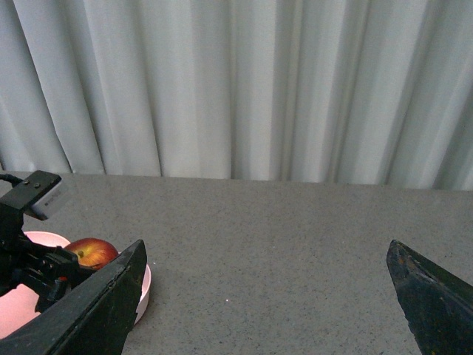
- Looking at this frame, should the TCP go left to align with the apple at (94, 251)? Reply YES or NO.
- YES.
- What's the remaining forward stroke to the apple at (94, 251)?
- 7.4 in.
